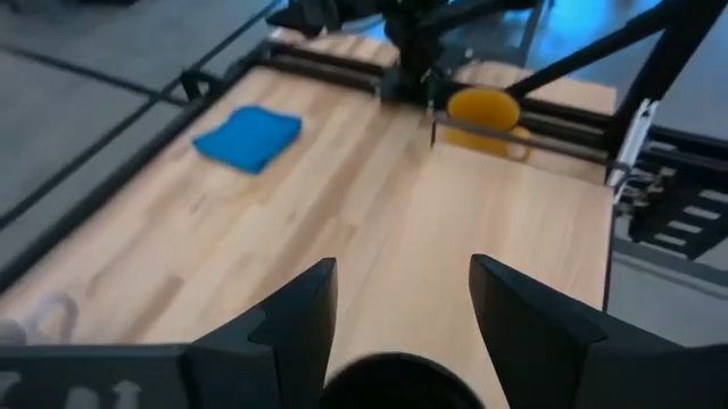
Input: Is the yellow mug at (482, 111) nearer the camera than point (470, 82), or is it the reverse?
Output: The yellow mug at (482, 111)
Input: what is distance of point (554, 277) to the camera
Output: 19.3 inches
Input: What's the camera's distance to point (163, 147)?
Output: 26.5 inches
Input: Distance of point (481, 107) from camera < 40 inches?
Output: Yes
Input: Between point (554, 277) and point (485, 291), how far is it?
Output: 18.0 inches
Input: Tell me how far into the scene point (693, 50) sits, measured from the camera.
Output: 18.1 inches
